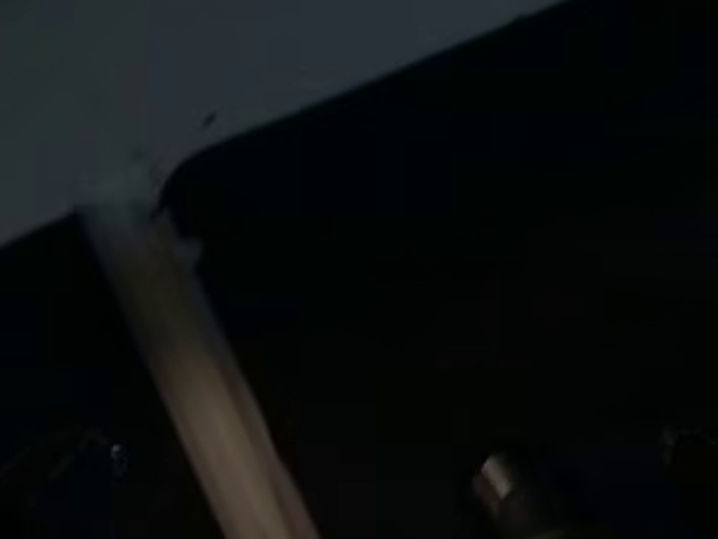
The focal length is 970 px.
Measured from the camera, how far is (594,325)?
0.64m

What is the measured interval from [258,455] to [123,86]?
270 mm

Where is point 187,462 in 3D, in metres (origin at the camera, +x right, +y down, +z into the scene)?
(-0.119, 0.134, 0.654)

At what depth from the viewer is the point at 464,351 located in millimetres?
643

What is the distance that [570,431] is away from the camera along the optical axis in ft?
2.11

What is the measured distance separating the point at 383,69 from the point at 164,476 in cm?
31.5

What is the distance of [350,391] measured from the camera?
0.65 metres

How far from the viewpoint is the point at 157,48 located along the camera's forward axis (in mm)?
658

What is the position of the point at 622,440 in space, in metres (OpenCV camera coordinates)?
(0.175, 0.115, 0.641)

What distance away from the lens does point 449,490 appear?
0.65 meters

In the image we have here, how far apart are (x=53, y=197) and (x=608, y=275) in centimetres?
38.0

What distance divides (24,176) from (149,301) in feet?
0.41

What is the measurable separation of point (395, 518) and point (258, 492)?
0.10m

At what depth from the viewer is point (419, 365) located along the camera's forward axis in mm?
645

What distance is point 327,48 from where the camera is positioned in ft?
2.13

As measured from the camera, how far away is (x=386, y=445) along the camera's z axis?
0.65 metres

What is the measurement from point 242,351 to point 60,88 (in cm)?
22.1

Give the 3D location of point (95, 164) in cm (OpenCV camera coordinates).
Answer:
(-18.2, -7.2, 65.8)
